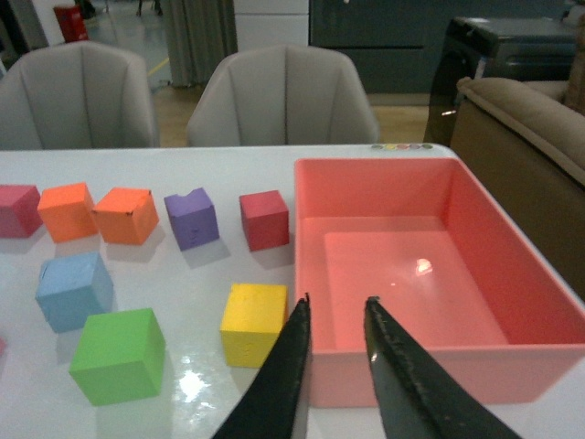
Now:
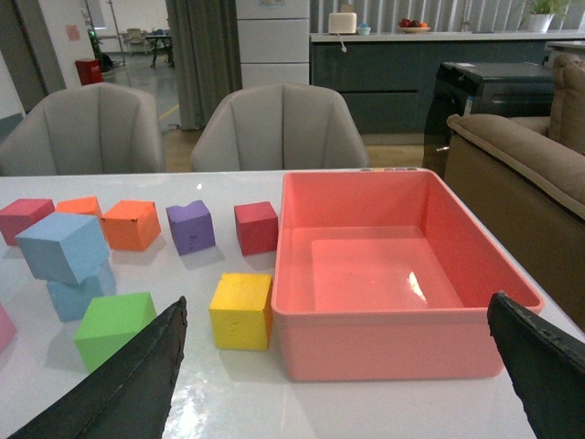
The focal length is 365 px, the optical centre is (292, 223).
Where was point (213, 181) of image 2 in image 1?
[213, 159]
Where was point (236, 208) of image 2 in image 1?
[242, 198]
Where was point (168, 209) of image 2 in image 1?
[167, 200]
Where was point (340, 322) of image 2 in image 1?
hidden
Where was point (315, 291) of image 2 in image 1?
[331, 295]
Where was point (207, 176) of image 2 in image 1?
[206, 152]
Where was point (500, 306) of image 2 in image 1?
on the gripper
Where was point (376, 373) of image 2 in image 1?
hidden
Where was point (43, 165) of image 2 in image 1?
[25, 135]
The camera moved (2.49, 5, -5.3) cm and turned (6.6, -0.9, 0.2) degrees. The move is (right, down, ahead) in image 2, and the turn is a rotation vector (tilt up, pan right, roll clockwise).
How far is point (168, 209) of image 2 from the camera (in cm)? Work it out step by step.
Match in image 1: (167, 200)
Lens distortion: small
Without the rotation = (167, 200) rotated by (-6.6, 0.9, -0.2) degrees = (173, 243)
Disparity in y = 243 - 209 = 34 px
Pixels from centre = 243 - 223 = 20 px
Depth = (focal length * move down - pixels from centre * move ahead) / disparity = (365 * 5 - 20 * (-5.3)) / 34 = (1825 - (-106)) / 34 = 1931 / 34 = 56.8 cm
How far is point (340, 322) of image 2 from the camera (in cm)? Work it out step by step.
Match in image 1: hidden, so can't triangulate
Estimated depth: about 31.8 cm
